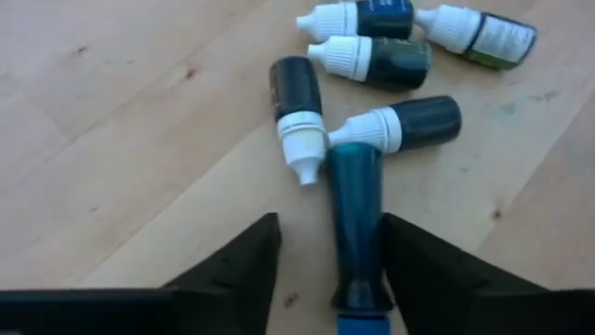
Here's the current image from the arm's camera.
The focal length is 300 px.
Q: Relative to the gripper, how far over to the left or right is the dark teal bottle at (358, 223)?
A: right 0.9 centimeters
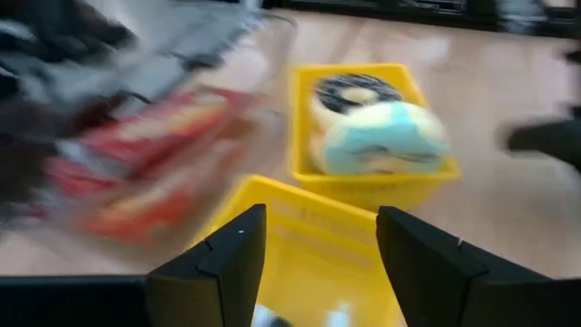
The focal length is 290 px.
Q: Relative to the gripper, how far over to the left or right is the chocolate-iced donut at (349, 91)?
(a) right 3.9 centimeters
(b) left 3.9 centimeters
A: a
